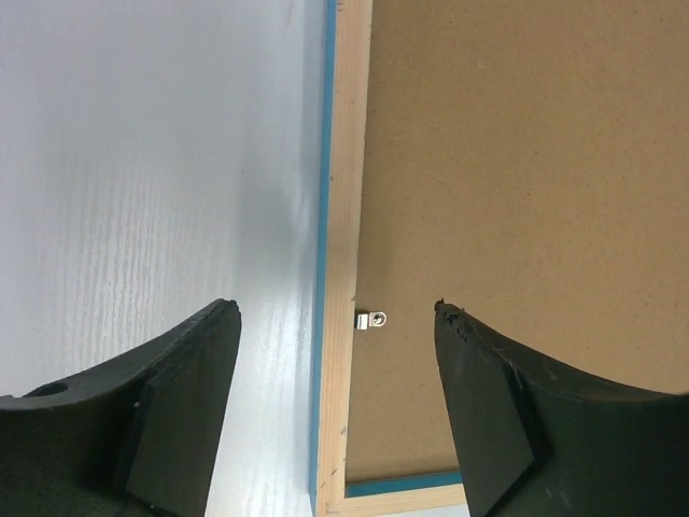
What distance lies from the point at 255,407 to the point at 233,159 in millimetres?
121

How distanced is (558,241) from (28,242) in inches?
9.90

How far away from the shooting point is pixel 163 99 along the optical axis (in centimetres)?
17.1

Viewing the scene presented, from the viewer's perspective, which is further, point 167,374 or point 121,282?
point 121,282

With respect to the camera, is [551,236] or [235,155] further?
[551,236]

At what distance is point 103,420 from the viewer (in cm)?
6.5

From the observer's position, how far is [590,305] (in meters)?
0.24

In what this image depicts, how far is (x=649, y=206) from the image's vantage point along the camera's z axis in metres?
0.23

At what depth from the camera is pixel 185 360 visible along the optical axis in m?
0.10

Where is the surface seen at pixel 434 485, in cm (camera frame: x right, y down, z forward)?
(5.2, 13.2, 24.6)

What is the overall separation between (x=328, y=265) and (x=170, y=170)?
0.264 ft

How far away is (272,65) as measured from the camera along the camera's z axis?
177 millimetres

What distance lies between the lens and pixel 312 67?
0.592 ft

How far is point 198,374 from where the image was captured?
4.23 inches

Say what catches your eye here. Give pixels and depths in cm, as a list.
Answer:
- wood rail [342, 215]: 19.6 cm
- small metal clip [373, 319]: 21.3 cm

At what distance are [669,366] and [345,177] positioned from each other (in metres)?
0.24

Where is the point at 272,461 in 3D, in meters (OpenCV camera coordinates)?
(-0.038, 0.106, 0.222)

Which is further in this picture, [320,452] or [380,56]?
[320,452]
